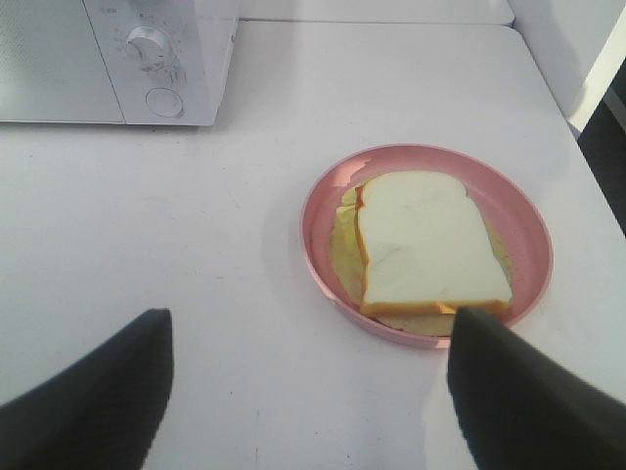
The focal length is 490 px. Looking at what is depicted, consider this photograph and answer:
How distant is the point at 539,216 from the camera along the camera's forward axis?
42.6 centimetres

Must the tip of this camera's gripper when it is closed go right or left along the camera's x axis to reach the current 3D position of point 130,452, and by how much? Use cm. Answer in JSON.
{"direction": "left", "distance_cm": 3.5}

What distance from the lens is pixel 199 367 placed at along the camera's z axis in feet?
1.193

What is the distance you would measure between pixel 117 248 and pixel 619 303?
1.398 feet

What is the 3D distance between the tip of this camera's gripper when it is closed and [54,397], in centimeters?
5.9

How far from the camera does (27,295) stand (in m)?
0.401

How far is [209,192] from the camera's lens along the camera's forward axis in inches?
18.78

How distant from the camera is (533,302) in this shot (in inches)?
14.55

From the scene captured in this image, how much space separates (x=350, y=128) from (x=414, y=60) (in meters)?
0.162

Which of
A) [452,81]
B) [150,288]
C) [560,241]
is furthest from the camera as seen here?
[452,81]

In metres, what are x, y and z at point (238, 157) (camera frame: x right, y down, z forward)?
(-0.078, -0.061, 0.510)

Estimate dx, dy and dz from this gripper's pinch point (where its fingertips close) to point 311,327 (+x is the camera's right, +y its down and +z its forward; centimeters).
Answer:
(-0.1, 5.6, 26.4)

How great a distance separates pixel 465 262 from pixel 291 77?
33.9 centimetres

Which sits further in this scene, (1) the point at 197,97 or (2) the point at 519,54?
(2) the point at 519,54

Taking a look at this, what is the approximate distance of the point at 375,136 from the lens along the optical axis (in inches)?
21.00

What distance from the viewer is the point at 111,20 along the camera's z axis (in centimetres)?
42.5

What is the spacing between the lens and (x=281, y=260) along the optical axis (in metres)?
0.426

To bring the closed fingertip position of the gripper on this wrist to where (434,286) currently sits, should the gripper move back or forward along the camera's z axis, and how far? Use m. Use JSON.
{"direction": "forward", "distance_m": 0.236}

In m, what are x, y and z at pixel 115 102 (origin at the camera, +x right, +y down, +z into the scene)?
(-0.197, -0.113, 0.492)

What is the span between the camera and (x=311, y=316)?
0.390 m

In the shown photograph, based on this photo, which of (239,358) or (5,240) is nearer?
(239,358)

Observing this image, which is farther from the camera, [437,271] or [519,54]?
[519,54]

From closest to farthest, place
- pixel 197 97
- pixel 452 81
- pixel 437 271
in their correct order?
pixel 437 271, pixel 197 97, pixel 452 81

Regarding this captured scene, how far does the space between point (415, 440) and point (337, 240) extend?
0.163 m

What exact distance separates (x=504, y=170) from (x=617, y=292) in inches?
6.07

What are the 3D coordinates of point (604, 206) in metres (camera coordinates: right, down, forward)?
(0.281, -0.009, 0.475)

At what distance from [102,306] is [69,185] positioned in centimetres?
15.0
